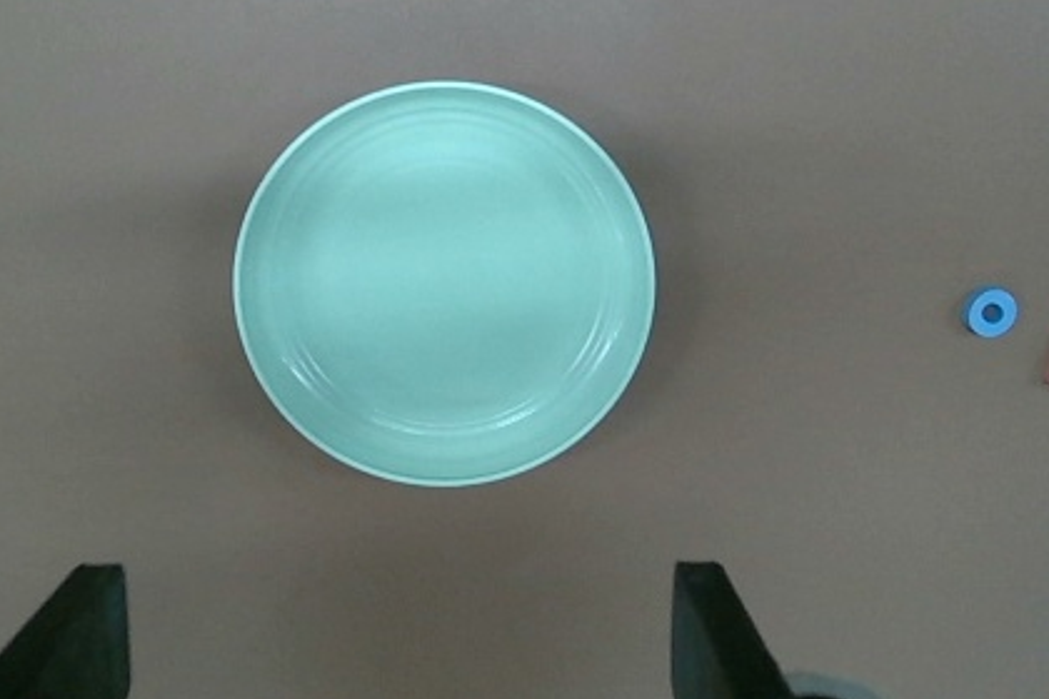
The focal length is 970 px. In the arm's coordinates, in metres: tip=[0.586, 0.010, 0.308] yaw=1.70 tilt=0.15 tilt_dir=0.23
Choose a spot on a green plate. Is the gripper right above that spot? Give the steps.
Green plate: pixel (445, 260)
Where the gripper would land: (429, 198)
Gap right in the image ≈ 0.007 m
Gap up in the image ≈ -0.031 m
Image right, in the arm's axes = (cos(yaw), sin(yaw)) = (cos(1.70), sin(1.70)) = (-0.129, 0.992)
Image up, in the arm's axes = (-sin(yaw), cos(yaw)) = (-0.992, -0.129)
Move = gap right × image right + gap up × image up = 0.007 × (-0.129, 0.992) + (-0.031) × (-0.992, -0.129) = (0.030, 0.011) m
Goal = tip + move = (0.586, 0.010) + (0.030, 0.011) = (0.616, 0.021) m
Length of the move = √(0.030² + 0.011²) = 0.032 m
Lined up (within 0.02 m)? 0.032 ≥ 0.02, so no
